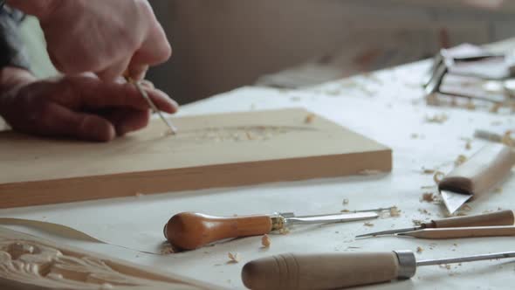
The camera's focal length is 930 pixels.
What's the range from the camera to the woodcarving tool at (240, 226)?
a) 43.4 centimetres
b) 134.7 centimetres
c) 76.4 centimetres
c)
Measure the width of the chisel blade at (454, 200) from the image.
1.9 centimetres
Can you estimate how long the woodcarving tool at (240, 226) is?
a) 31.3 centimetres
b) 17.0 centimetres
b)
